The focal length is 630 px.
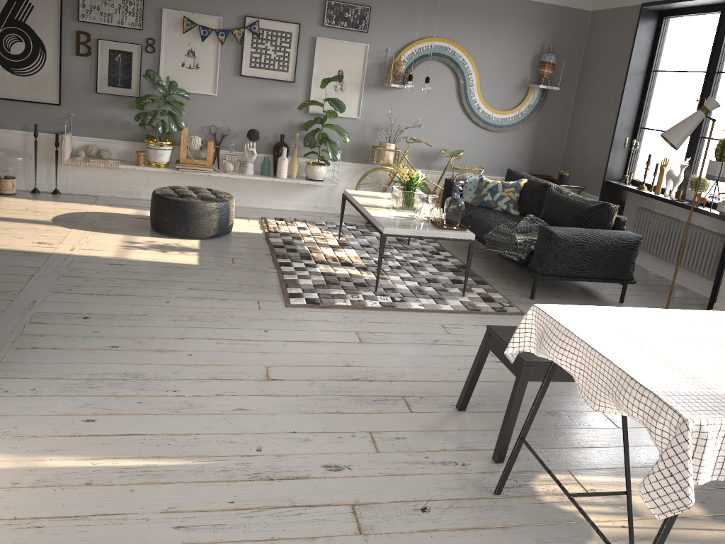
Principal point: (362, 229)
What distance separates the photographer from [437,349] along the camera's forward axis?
377 cm

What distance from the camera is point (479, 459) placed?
268 cm

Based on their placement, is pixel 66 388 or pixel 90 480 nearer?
pixel 90 480

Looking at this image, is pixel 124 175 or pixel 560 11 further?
pixel 560 11

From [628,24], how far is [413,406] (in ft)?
17.4

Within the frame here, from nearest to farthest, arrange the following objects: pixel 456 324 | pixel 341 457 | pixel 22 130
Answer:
pixel 341 457
pixel 456 324
pixel 22 130

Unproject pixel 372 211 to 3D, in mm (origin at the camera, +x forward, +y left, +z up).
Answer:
(4989, -76, 141)

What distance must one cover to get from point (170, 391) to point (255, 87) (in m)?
4.38

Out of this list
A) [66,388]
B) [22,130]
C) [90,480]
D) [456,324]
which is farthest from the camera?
[22,130]

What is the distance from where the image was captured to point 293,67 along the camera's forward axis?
667cm

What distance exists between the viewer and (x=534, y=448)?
2823 mm

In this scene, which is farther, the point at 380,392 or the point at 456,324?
the point at 456,324

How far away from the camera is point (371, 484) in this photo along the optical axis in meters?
2.42

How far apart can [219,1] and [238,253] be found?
282 cm

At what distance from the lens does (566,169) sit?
7.57m

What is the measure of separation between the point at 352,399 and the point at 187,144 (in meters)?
4.13

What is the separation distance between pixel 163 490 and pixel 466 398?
147 centimetres

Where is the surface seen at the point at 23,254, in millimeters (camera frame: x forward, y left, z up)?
(4476, 2426, -182)

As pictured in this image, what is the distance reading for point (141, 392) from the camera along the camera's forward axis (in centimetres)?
286

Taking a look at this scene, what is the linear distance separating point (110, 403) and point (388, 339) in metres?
1.66

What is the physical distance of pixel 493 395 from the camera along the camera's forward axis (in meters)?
3.28

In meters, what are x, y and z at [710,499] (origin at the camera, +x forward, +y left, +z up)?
(2.62, -1.45, -1.13)

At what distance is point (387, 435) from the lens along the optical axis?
277 centimetres
